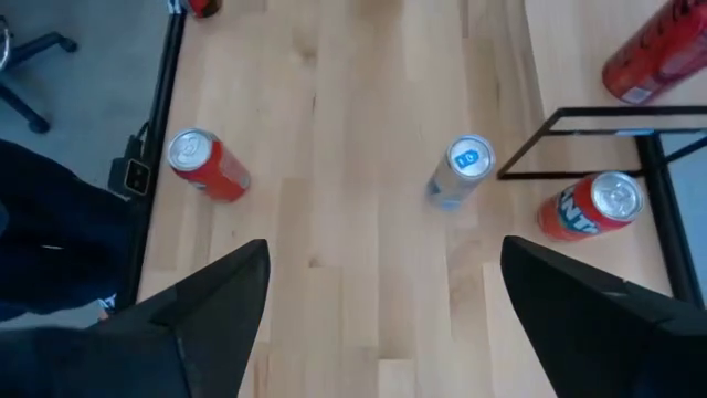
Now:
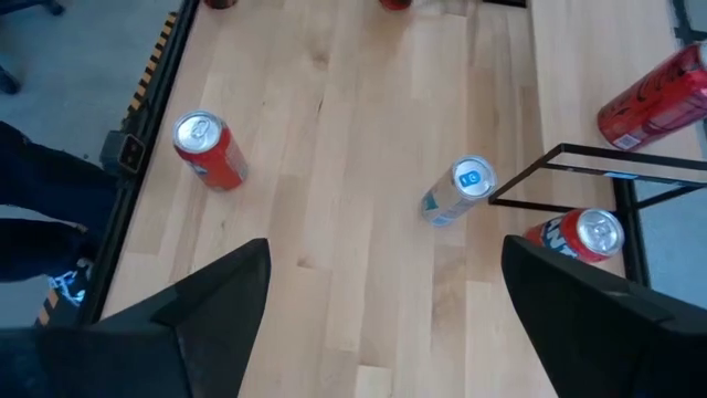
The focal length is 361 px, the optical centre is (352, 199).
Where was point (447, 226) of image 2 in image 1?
[456, 208]
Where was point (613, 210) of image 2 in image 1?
[637, 169]
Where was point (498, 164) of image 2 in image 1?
[505, 135]
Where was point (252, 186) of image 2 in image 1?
[256, 193]
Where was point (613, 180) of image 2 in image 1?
[634, 137]
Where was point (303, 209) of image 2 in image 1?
[308, 209]
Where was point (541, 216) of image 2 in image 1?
[557, 184]
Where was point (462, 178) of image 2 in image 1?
[458, 159]
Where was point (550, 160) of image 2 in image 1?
[552, 127]
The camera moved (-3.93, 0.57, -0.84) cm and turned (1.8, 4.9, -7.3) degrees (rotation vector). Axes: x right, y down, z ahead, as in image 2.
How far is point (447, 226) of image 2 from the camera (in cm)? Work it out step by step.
In image 1: (456, 208)
Lens distortion: small
With the camera's turn undone = (456, 208) rotated by (-1.8, -4.9, 7.3) degrees = (421, 230)
Disparity in x = 421 - 447 = -26 px
Pixels from centre = 421 - 352 = 69 px
Depth = (focal length * move right - pixels from centre * move ahead) / disparity = (361 * (-3.93) - 69 * (-0.84)) / (-26) = (-1418.73 - (-57.96)) / (-26) = -1360.77 / (-26) = 52.3 cm
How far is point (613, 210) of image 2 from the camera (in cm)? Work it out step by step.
In image 1: (637, 169)
Lens distortion: small
With the camera's turn undone = (637, 169) rotated by (-1.8, -4.9, 7.3) degrees = (591, 214)
Disparity in x = 591 - 613 = -22 px
Pixels from centre = 591 - 352 = 239 px
Depth = (focal length * move right - pixels from centre * move ahead) / disparity = (361 * (-3.93) - 239 * (-0.84)) / (-22) = (-1418.73 - (-200.76)) / (-22) = -1217.97 / (-22) = 55.4 cm
